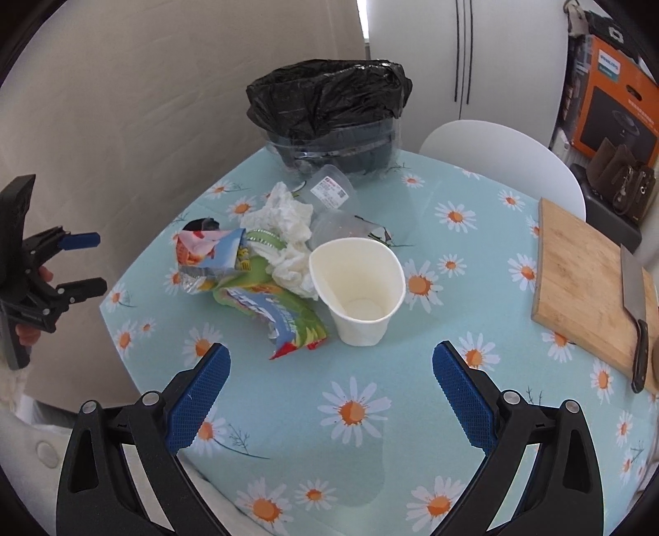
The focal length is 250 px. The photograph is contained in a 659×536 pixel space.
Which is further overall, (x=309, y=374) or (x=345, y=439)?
(x=309, y=374)

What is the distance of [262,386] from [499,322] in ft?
0.862

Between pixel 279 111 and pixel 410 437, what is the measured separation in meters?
0.390

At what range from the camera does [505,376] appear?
197mm

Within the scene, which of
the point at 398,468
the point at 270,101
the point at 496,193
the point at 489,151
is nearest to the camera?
the point at 398,468

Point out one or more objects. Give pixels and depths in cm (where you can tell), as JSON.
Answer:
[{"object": "white chair", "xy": [502, 152], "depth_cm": 38.5}, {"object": "cleaver", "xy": [636, 300]}, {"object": "green wrapper", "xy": [280, 317], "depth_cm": 19.0}, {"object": "black bag", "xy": [329, 111], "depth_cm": 25.0}, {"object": "wooden cutting board", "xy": [589, 280]}, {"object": "brown bag", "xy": [621, 181]}]

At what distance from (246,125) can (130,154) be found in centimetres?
38.3

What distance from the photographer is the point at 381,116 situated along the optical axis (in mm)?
261

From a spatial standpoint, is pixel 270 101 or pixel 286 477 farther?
pixel 270 101

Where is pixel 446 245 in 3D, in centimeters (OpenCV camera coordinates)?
(15.2, -3.6, 30.1)

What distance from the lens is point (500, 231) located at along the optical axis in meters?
0.302

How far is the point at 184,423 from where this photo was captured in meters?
0.065

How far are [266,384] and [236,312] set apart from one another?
9.7cm

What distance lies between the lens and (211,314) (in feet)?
0.950

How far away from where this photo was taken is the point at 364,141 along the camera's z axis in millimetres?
307

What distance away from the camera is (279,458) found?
188mm

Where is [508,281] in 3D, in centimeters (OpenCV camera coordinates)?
(22.2, 0.9, 25.7)

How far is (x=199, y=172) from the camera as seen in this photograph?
618 millimetres
